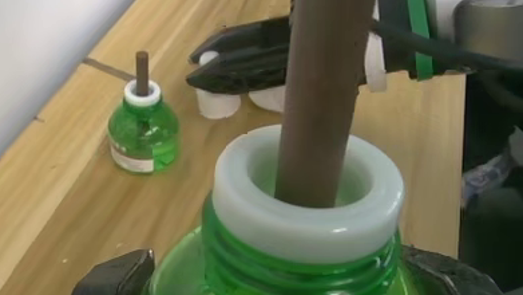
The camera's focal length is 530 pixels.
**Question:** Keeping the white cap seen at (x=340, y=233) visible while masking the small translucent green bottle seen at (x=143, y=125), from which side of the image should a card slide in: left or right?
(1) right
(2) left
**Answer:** 2

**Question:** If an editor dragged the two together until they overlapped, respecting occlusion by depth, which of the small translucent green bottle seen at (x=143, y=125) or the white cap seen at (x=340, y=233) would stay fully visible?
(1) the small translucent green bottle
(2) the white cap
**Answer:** 2

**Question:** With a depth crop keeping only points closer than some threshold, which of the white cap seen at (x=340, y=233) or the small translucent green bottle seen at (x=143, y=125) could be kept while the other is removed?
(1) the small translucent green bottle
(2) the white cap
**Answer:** 2

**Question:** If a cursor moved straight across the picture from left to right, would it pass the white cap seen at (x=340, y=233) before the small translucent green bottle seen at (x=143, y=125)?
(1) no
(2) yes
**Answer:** 1

